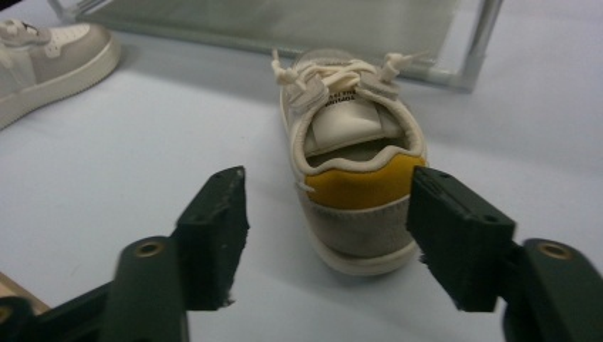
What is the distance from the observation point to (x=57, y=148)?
0.245 metres

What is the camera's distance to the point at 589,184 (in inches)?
6.78

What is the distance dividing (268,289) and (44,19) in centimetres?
48.8

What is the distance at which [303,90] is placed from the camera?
150mm

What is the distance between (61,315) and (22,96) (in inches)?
11.46

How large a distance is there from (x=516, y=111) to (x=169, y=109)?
263mm

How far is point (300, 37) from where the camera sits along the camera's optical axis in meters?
0.302

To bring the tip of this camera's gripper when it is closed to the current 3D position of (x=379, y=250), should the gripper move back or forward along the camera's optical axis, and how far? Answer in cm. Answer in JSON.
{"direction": "forward", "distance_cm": 2.7}

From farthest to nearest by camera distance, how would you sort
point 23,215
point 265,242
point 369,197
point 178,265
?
point 23,215, point 265,242, point 369,197, point 178,265

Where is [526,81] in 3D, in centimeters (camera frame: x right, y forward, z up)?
(16.8, 22.8, 6.6)

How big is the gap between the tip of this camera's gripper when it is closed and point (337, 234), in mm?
34

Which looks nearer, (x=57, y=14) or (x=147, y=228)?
(x=147, y=228)

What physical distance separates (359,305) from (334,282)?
16 mm

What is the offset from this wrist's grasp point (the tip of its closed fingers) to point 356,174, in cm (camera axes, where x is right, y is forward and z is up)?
(1.3, 0.9, 0.5)

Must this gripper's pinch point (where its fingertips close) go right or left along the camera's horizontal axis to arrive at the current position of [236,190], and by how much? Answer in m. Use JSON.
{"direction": "left", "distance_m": 0.027}

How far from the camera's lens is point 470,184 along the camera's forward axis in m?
0.181

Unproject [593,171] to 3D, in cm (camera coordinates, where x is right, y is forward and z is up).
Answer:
(16.8, 17.6, -0.1)

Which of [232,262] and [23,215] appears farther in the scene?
[23,215]

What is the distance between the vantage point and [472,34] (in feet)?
0.668

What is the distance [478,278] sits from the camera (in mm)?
70

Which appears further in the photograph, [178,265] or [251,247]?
[251,247]

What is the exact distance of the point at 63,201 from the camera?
0.690ft

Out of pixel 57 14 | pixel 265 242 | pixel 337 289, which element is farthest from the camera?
pixel 57 14

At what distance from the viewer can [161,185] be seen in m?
0.208

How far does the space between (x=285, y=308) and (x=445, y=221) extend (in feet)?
0.337

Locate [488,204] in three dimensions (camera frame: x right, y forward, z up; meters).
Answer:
(0.045, 0.074, -0.008)

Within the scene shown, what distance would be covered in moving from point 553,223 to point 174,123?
10.15 inches
